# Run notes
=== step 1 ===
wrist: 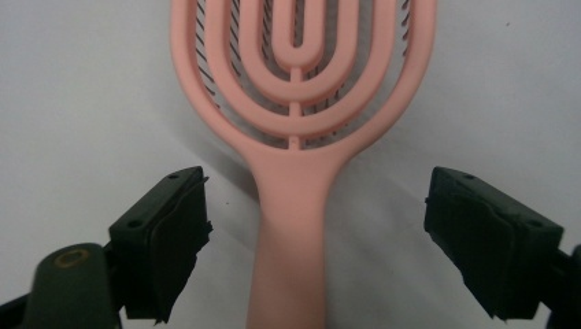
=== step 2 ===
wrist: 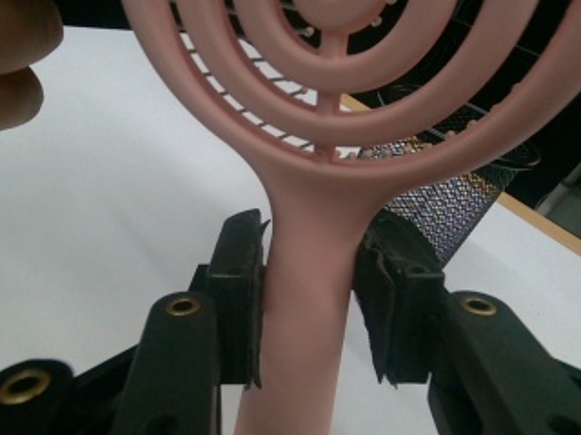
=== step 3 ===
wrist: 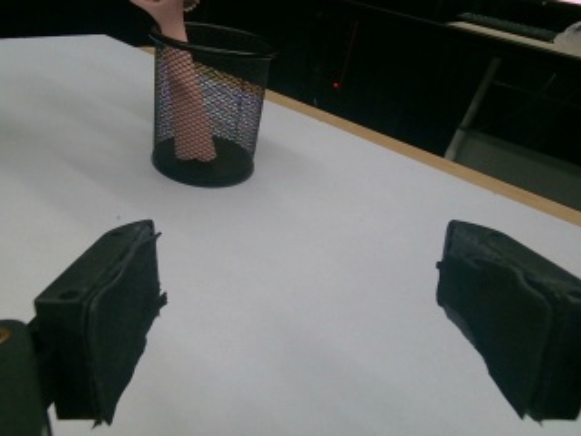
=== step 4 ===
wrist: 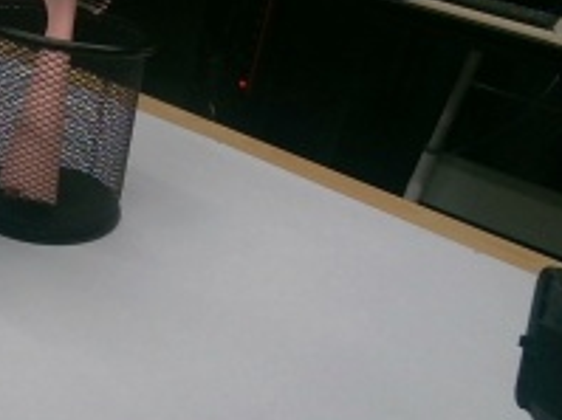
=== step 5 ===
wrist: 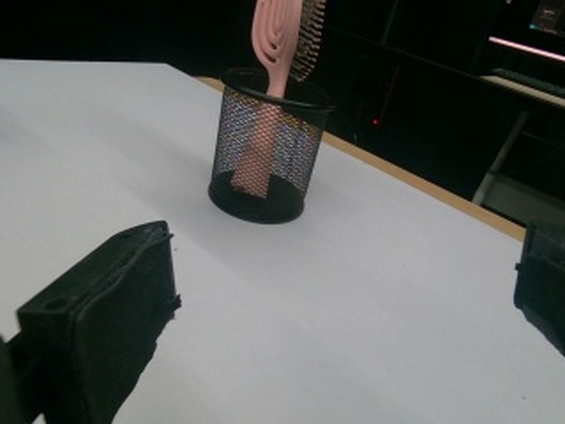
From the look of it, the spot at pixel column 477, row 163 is 161.3 cm from the camera.
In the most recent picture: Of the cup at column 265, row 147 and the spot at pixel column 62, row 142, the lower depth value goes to the cup at column 265, row 147.
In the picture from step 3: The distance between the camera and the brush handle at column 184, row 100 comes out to 26.0 cm.
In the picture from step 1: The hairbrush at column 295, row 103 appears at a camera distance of 8.1 cm.
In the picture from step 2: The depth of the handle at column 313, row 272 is 8.3 cm.
